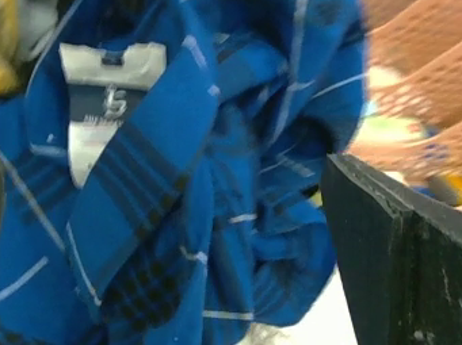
**fingertips to the blue plaid shirt near (126,278), forward component along the gripper's axis only?**
1.1 cm

**I'm aiming for the blue plaid shirt near (126,278): left or right from here?**
Left

